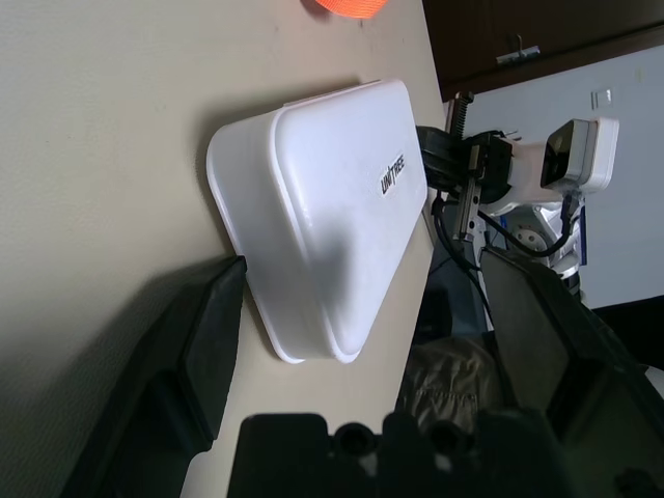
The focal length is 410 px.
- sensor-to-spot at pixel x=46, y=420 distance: 0.078 m
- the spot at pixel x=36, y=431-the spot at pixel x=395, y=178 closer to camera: the spot at pixel x=36, y=431
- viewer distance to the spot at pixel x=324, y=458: 0.060 m
